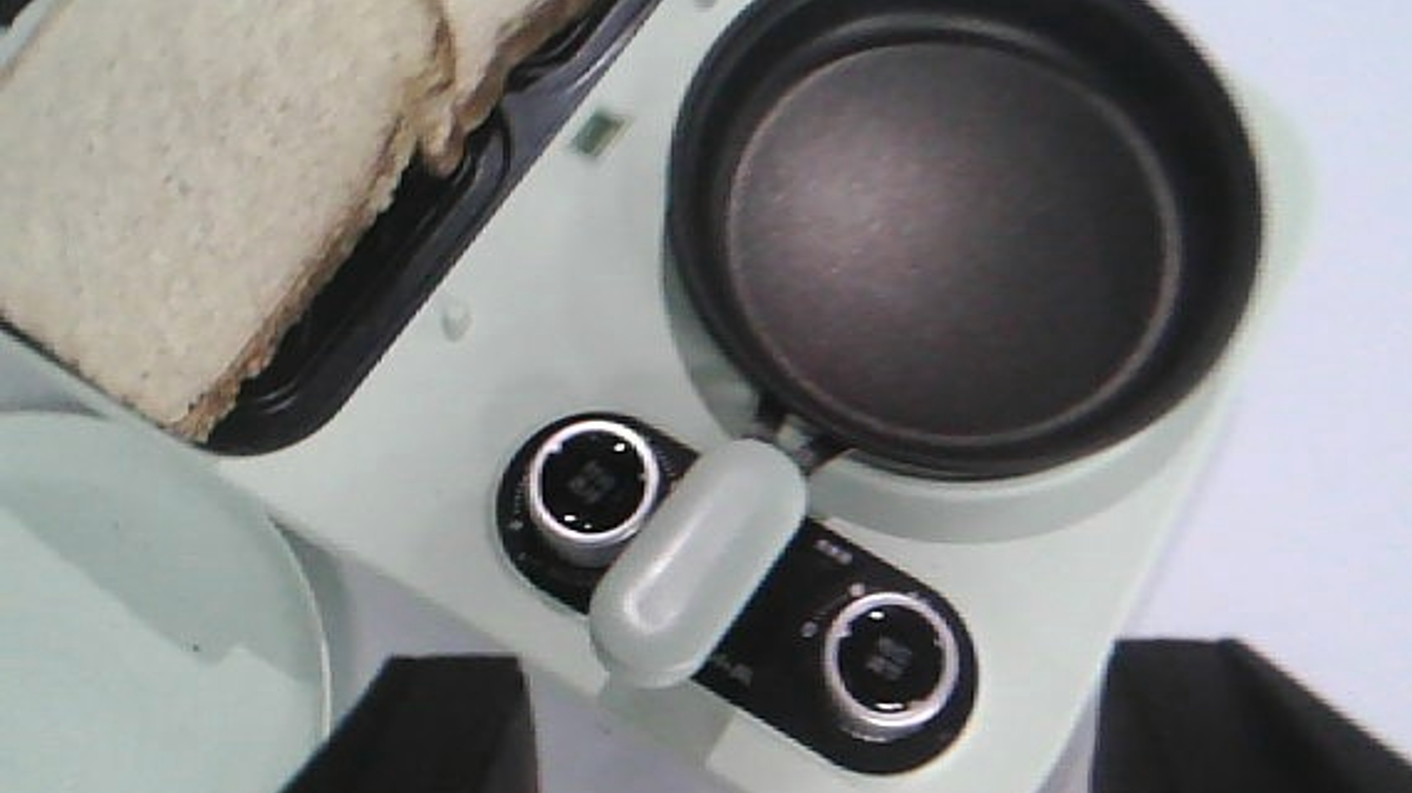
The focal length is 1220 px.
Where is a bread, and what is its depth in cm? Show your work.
Pixel: (216, 100)
Edge pixels: (48, 15), (351, 246)
Size in pixels = √((351 - 48)² + (246 - 15)²) = 381 px
Real size ≈ 10.3 cm
Distance = focal length · real size / size in pixels = 1220 · 10.3 / 381 = 33.0 cm
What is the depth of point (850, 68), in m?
0.37
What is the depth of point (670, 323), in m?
0.33
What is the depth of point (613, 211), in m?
0.34
